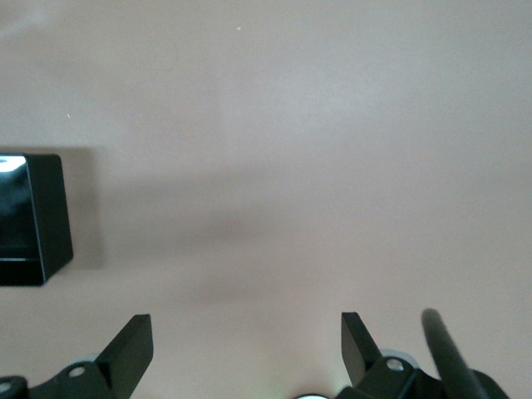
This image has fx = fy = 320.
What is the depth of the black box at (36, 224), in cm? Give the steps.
True span: about 23.7 cm
Opposite edges: (36, 155), (36, 284)
Span in the image = 284 - 155 = 129 px
Depth = focal length * true span / span in the image = 320 * 23.7 / 129 = 58.8 cm
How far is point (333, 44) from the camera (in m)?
0.582
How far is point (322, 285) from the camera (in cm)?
68.2
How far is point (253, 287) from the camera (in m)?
0.687
